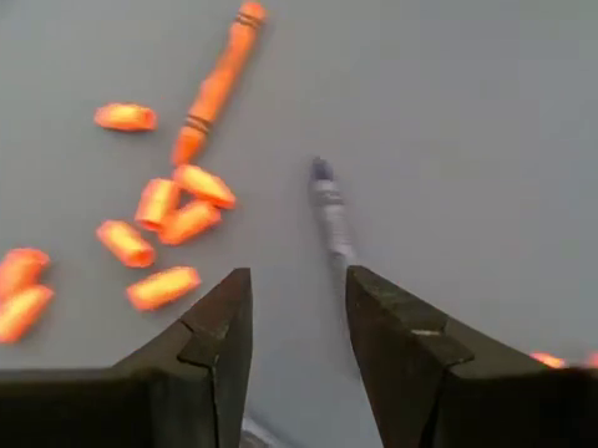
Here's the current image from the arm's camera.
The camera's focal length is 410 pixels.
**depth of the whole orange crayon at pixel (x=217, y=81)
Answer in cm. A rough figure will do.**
19 cm

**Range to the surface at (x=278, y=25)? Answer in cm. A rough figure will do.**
21 cm

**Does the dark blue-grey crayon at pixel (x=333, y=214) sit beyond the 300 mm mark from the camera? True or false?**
False

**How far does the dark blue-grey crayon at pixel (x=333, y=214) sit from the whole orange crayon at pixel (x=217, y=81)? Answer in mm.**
83 mm

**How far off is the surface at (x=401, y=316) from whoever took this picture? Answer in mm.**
77 mm

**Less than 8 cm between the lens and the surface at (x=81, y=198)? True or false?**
False

